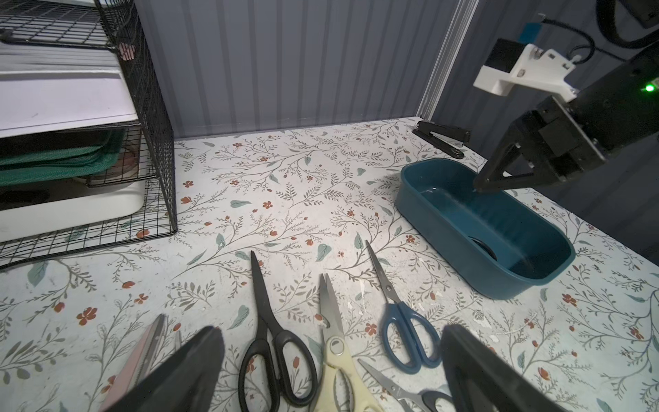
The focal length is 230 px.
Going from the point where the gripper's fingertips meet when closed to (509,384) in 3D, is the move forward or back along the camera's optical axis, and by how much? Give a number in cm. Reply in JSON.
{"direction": "back", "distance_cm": 3.3}

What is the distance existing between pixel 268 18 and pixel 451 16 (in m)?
0.530

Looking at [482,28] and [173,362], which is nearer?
[173,362]

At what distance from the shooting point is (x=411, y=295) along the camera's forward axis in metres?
0.305

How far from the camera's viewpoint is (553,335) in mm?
293

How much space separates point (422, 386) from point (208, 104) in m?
0.592

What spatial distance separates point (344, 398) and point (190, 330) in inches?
6.63

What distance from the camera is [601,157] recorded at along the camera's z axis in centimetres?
17.4

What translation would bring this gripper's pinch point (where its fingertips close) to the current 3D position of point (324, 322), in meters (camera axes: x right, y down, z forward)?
(-0.005, 0.077, 0.172)

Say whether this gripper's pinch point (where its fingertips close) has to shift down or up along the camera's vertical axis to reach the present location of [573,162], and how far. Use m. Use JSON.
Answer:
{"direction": "up", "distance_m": 0.084}

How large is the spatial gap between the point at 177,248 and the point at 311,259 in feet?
0.583

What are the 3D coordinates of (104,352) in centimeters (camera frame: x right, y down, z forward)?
(-21.2, 13.0, 21.7)

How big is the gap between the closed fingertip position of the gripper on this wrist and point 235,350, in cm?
19.0

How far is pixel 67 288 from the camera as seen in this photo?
25.1 cm

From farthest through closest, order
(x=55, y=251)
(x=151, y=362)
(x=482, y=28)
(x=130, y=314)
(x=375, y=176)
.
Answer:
(x=482, y=28), (x=375, y=176), (x=55, y=251), (x=130, y=314), (x=151, y=362)

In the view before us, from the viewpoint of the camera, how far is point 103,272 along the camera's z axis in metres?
0.270

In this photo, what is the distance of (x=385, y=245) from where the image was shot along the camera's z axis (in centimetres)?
36.0

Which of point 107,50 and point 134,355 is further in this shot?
point 134,355

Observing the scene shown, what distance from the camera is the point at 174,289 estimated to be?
26.8 centimetres

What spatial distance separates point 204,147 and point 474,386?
0.535 metres

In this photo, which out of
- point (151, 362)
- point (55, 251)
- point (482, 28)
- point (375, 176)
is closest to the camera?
point (151, 362)

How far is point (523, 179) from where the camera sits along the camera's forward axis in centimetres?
22.9

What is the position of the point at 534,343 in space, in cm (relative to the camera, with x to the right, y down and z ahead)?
(25.3, 15.9, 28.3)

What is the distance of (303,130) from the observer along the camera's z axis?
0.595 metres

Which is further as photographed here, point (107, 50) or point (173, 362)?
point (107, 50)

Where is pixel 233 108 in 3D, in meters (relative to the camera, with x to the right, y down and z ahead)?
(-0.224, -0.211, 0.537)

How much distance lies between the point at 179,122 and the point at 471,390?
612mm
